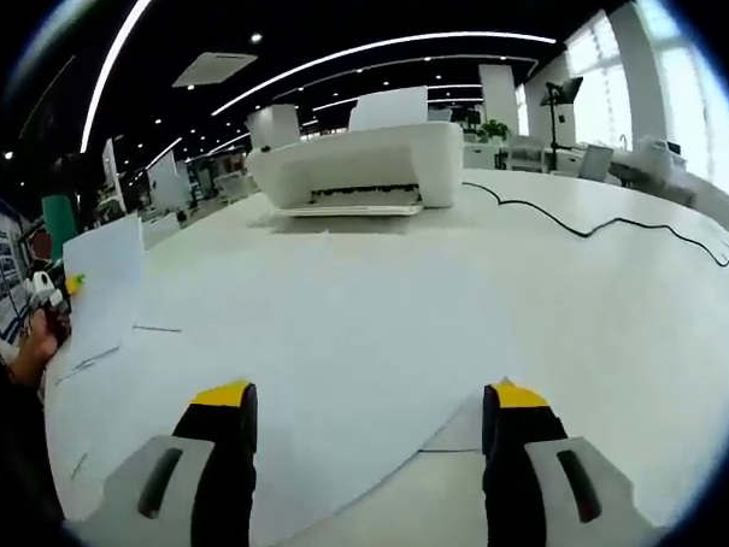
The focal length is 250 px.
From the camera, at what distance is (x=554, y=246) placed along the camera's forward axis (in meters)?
0.242

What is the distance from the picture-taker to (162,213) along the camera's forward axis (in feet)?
7.421

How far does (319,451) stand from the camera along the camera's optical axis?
10.3 cm

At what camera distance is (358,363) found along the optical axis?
0.154 meters

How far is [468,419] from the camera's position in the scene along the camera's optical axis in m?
0.105

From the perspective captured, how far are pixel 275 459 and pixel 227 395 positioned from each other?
4.8cm

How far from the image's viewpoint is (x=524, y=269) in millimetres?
213

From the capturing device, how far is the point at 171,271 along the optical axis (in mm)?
371

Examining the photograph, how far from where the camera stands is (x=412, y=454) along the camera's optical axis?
95 millimetres

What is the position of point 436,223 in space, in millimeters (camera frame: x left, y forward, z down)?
(-106, 356, -73)

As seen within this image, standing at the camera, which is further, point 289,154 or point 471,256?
point 289,154

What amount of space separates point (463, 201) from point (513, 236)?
185 millimetres

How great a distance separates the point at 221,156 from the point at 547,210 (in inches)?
242.43

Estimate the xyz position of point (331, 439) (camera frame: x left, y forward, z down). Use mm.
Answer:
(17, 109, 84)

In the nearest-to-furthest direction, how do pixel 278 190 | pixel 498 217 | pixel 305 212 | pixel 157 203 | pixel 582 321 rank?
pixel 582 321 < pixel 498 217 < pixel 305 212 < pixel 278 190 < pixel 157 203

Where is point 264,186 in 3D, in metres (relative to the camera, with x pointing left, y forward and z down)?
(0.216, 0.493, -0.187)

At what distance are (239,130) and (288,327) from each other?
21.128 ft

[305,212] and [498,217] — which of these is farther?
[305,212]

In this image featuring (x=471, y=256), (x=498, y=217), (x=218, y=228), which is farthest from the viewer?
(x=218, y=228)

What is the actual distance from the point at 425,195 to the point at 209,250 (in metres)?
0.422

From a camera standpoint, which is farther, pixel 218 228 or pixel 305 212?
pixel 218 228

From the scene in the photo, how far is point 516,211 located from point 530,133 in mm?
6015

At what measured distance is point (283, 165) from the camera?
43.7 centimetres
